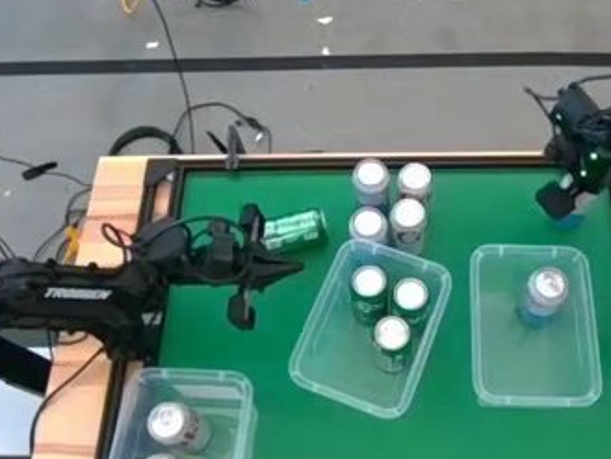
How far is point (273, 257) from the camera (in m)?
0.88
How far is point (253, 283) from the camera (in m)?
0.86
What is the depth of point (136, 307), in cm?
87.0
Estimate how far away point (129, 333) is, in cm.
91.2
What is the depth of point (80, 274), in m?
0.79
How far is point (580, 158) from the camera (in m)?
0.95
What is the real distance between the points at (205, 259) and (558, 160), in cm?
58.5
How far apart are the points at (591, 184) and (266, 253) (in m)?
0.53
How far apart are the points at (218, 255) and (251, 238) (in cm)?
9.9
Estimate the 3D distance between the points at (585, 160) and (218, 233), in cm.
56.8
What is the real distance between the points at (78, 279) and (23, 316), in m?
0.08
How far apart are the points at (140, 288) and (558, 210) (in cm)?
65.8
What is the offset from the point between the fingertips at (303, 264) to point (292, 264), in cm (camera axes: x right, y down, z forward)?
-1.6, 0.0, -0.7
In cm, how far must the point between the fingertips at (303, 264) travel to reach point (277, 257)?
4.0
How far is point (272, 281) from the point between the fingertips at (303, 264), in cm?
5.7
